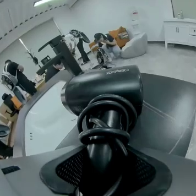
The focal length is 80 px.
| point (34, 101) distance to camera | 43.4 centimeters. |
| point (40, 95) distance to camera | 44.8 centimeters. |
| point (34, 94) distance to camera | 52.3 centimeters. |
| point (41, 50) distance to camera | 308.8 centimeters. |
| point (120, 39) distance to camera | 233.3 centimeters. |
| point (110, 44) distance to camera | 184.7 centimeters. |
